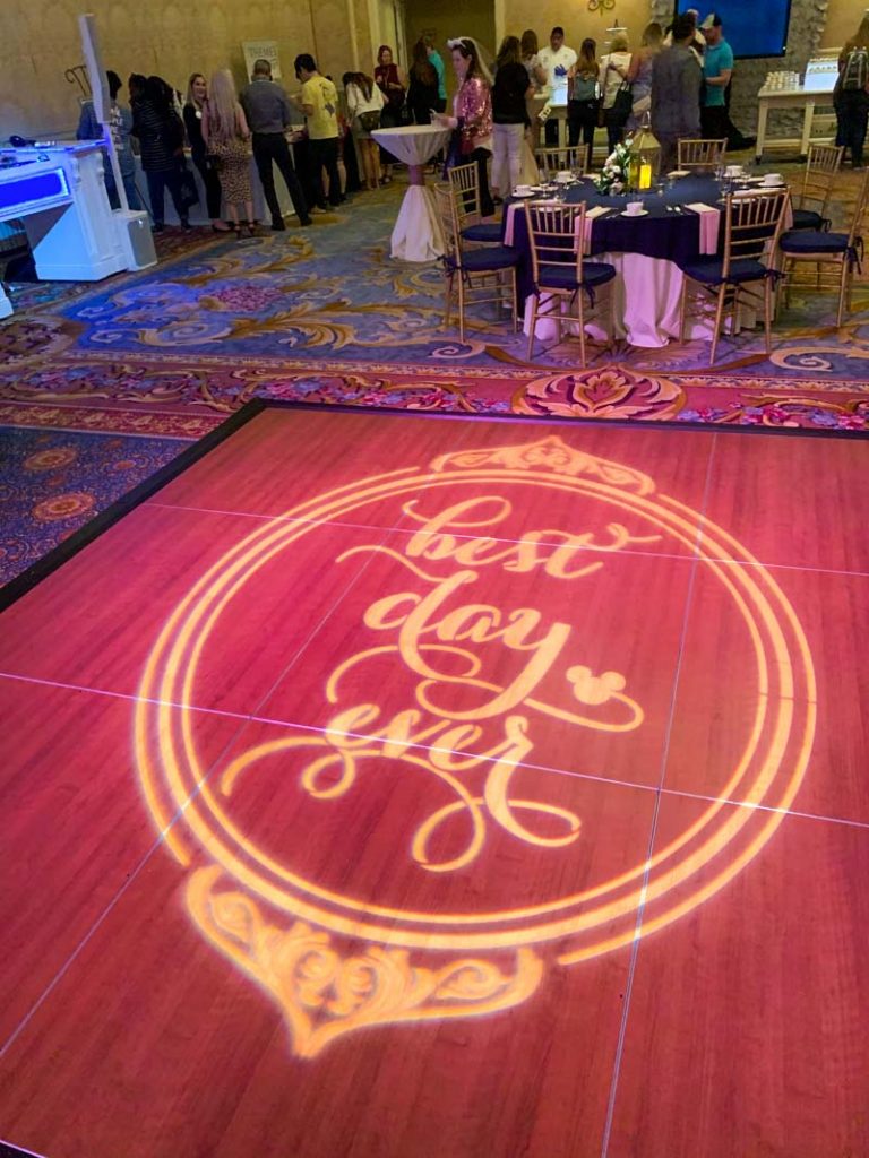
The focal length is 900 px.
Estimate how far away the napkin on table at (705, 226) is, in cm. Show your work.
Endpoints: (700, 203), (714, 254)
True span: about 29.1 cm
Span in the image = sqrt((714 - 700)^2 + (254 - 203)^2) = 53 px
Depth = focal length * true span / span in the image = 900 * 29.1 / 53 = 494.2 cm
